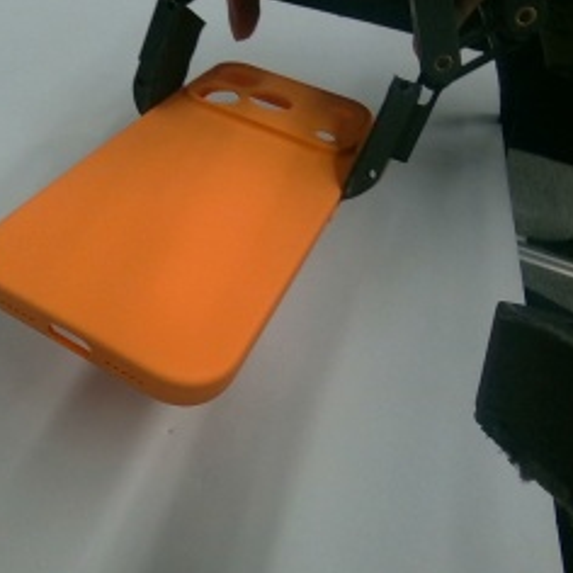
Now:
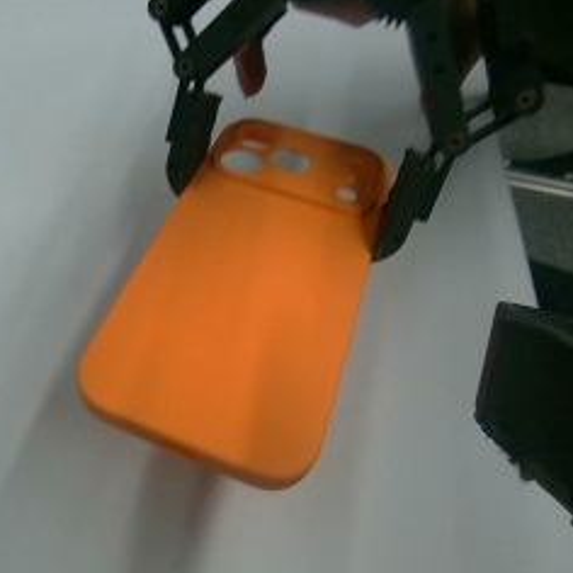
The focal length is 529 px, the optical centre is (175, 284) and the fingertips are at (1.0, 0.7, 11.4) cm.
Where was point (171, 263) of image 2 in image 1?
[110, 165]
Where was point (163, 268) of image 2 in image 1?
[100, 168]
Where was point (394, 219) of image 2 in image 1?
[367, 154]
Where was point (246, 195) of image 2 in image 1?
[214, 120]
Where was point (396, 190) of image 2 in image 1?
[375, 125]
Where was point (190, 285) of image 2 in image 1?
[125, 187]
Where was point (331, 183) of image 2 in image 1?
[310, 124]
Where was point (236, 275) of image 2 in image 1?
[179, 186]
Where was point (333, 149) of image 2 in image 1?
[319, 97]
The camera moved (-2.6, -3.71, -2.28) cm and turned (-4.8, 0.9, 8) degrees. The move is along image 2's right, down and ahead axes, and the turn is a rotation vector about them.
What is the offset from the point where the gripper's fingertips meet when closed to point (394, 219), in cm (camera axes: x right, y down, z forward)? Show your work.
In image 1: (367, 154)
Lens distortion: small
Without the rotation = (367, 154) rotated by (4.8, -0.9, -8) degrees = (339, 81)
Parallax in y = 81 - 219 = -138 px
Pixels from centre = 81 - 284 = -203 px
Depth = (focal length * move down - pixels from centre * move ahead) / parallax = (529 * (-3.71) - (-203) * (-2.28)) / (-138) = (-1962.59 - 462.84) / (-138) = -2425.43 / (-138) = 17.6 cm
Right of the camera = (x - centre x) * depth / focal length = (394 - 175) * 17.6 / 529 = 7.3 cm
Down from the camera = (y - centre y) * depth / focal length = (219 - 284) * 17.6 / 529 = -2.2 cm
Offset = (right, down, depth) - fingertips = (7.3, -2.2, 17.6) - (1.0, 0.7, 11.4) = (6.3, -2.9, 6.2) cm
Is that point where the fingertips would close? no
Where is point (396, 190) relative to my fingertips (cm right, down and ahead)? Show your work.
In image 1: (375, 125)
Lens distortion: small
Without the rotation = (375, 125) rotated by (4.8, -0.9, -8) degrees = (344, 50)
Parallax in y = 50 - 190 = -140 px
Pixels from centre = 50 - 284 = -234 px
Depth = (focal length * move down - pixels from centre * move ahead) / parallax = (529 * (-3.71) - (-234) * (-2.28)) / (-140) = (-1962.59 - 533.52) / (-140) = -2496.11 / (-140) = 17.8 cm
Right of the camera = (x - centre x) * depth / focal length = (396 - 175) * 17.8 / 529 = 7.4 cm
Down from the camera = (y - centre y) * depth / focal length = (190 - 284) * 17.8 / 529 = -3.2 cm
Offset = (right, down, depth) - fingertips = (7.4, -3.2, 17.8) - (1.0, 0.7, 11.4) = (6.4, -3.9, 6.4) cm
Is that point where the fingertips would close? no
